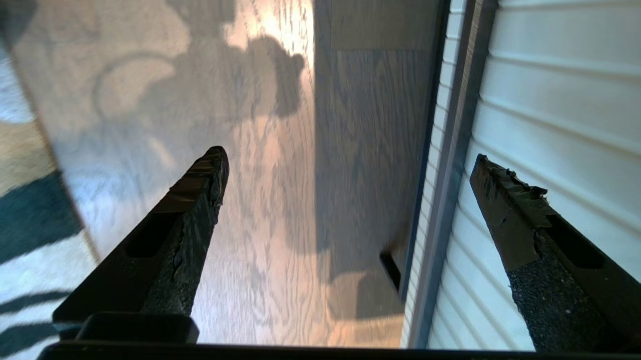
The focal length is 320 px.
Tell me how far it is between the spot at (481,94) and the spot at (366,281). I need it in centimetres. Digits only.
40.7
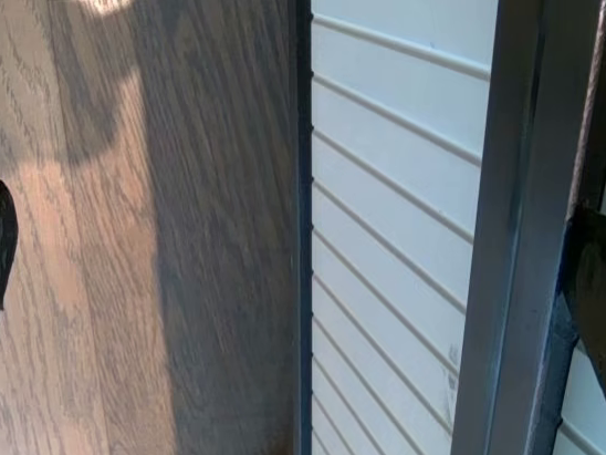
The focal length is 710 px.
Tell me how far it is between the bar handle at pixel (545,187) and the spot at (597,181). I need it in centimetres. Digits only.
0.9
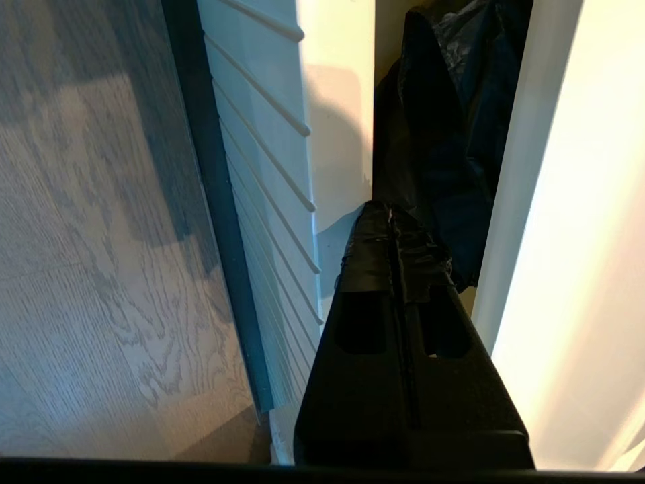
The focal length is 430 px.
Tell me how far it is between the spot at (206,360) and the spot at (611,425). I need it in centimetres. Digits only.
55.7
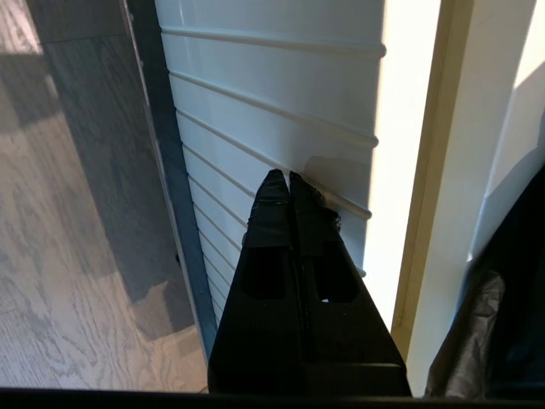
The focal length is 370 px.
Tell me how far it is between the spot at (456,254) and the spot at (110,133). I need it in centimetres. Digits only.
41.9
